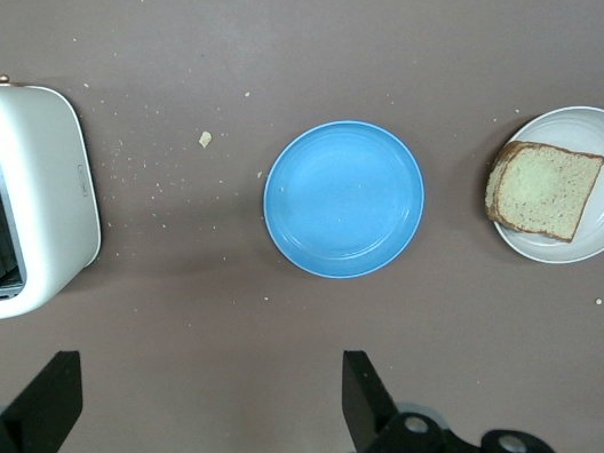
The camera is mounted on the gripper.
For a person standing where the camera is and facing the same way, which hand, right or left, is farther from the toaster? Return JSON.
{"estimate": "right"}

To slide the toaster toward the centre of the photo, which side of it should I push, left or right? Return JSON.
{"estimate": "left"}

